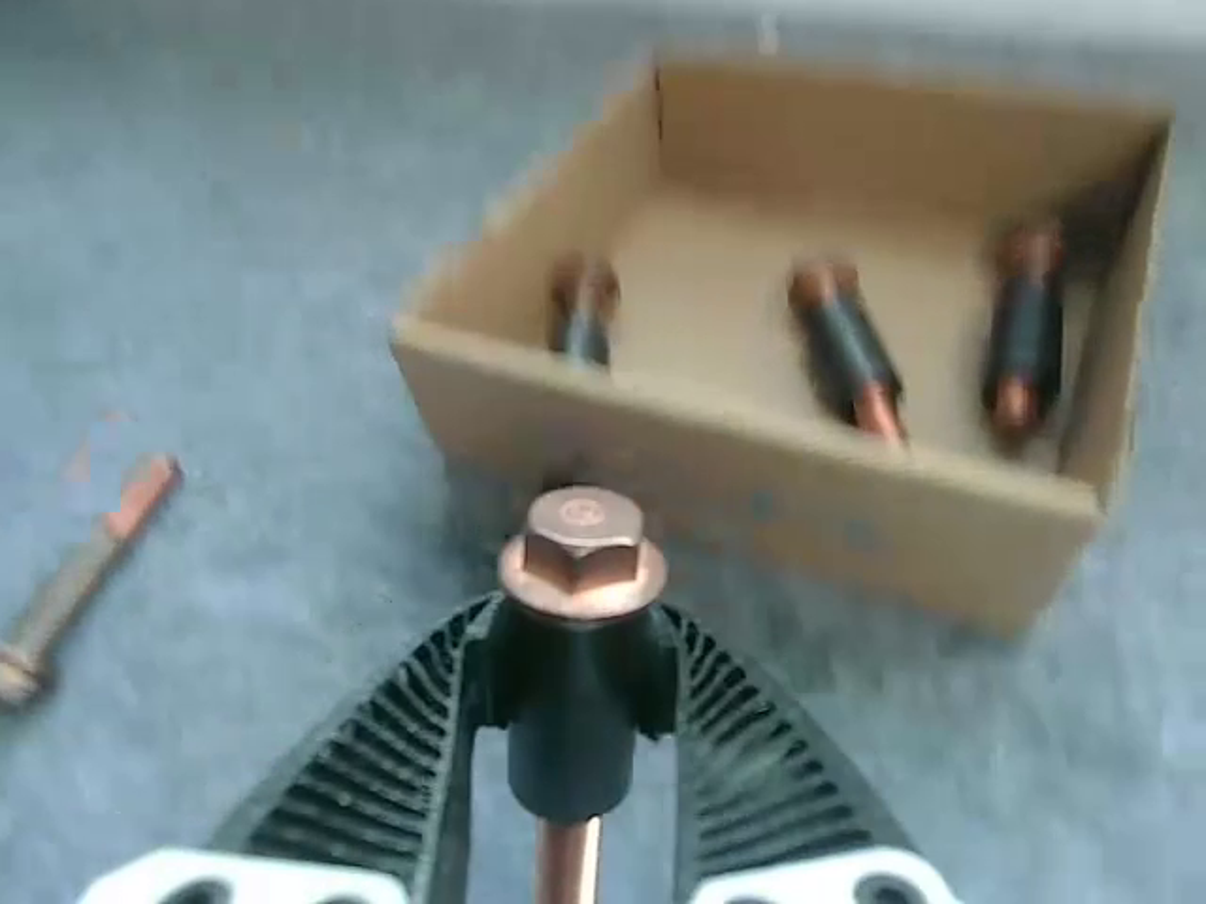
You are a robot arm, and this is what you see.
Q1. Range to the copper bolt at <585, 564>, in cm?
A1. 10.3 cm, roughly.

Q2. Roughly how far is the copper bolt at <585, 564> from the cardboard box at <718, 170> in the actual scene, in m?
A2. That's roughly 0.232 m.

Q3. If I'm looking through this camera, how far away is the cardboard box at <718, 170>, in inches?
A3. That's 11.9 in.

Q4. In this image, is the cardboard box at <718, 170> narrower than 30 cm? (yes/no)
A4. yes

